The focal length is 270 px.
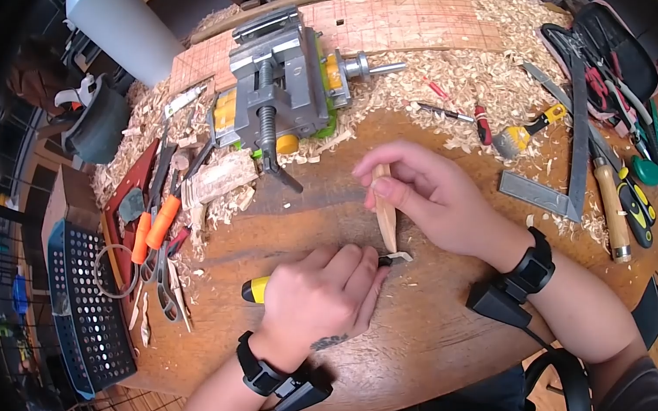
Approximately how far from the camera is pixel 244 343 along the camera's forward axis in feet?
0.789

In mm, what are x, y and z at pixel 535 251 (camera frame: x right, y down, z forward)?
(179, 38, 182)

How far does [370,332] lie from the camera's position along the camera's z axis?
262 millimetres

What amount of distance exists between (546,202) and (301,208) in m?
0.290

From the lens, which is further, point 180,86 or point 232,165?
point 180,86

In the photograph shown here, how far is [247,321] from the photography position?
0.975 feet

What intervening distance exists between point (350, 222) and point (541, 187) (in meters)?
0.231

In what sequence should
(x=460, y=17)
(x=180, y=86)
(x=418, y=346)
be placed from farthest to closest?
(x=180, y=86)
(x=460, y=17)
(x=418, y=346)

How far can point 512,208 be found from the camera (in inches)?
9.97

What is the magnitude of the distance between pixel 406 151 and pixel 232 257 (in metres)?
0.241

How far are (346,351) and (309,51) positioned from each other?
0.332 m

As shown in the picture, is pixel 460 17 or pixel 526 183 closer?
pixel 526 183

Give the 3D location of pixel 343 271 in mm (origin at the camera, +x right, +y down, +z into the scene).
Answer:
(11, 54, 217)

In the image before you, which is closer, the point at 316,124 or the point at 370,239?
the point at 316,124

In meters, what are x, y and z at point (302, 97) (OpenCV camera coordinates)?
(-0.026, -0.095, 0.224)

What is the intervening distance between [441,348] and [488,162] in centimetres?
21.9

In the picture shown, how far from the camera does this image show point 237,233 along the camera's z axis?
323mm

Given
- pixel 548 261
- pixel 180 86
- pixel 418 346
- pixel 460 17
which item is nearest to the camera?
pixel 548 261

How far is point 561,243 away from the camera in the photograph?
225 mm

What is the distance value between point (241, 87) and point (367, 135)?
0.157m

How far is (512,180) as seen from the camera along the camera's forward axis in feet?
0.828

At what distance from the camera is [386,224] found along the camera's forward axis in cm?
24.6

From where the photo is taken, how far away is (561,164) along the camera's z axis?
24.5cm
